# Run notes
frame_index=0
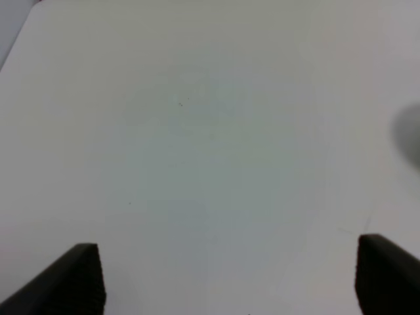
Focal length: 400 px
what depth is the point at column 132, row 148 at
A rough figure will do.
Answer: 401 mm
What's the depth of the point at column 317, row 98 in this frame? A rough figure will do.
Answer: 431 mm
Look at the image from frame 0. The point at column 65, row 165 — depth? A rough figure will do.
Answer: 392 mm
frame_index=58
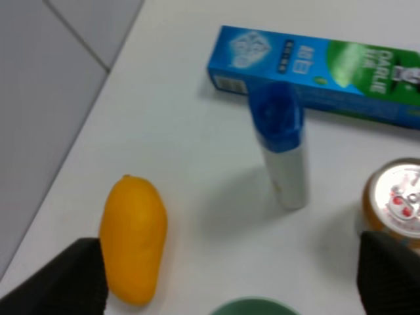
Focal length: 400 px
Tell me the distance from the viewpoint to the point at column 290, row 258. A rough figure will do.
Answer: 391 mm
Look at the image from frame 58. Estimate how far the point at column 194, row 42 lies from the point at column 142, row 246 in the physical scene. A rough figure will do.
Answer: 283 mm
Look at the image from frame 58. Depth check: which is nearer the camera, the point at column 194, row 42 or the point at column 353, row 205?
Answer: the point at column 353, row 205
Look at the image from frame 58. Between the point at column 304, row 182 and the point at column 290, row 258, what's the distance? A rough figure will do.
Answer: 83 mm
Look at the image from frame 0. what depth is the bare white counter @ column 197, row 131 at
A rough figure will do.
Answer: 410 mm
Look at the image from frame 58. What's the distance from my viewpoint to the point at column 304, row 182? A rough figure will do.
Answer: 360 mm
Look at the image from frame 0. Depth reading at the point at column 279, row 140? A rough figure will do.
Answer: 398 mm
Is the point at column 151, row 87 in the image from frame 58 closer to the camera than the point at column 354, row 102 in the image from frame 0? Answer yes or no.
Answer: no
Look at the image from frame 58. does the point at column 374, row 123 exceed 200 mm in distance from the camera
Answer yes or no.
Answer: yes
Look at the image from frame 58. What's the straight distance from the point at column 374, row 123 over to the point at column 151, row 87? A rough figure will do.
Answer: 275 mm
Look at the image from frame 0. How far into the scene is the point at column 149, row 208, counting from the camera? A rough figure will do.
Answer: 358 mm
